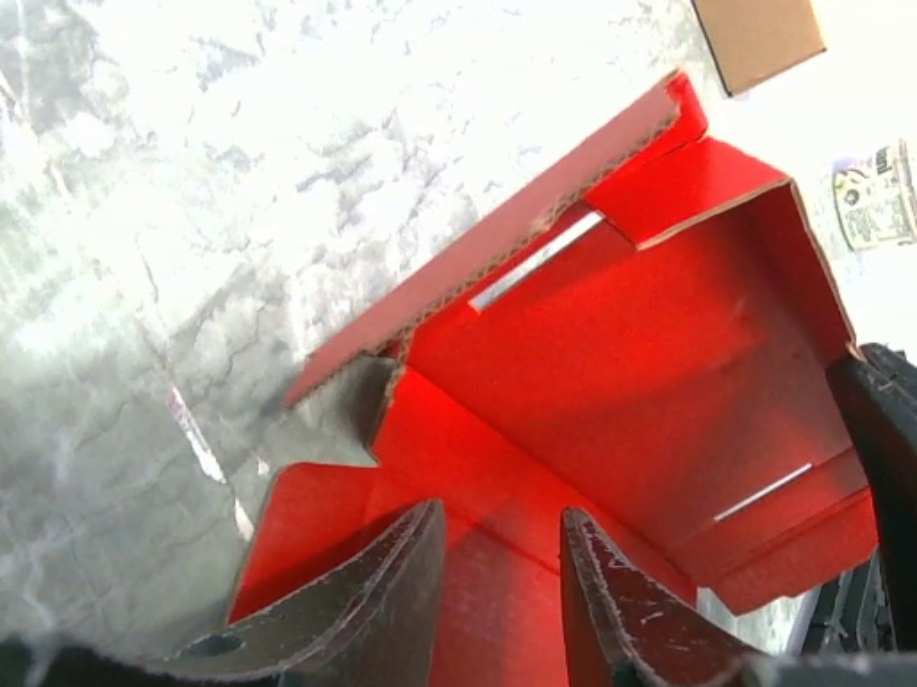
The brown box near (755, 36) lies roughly 0.318 meters from the fingertips.
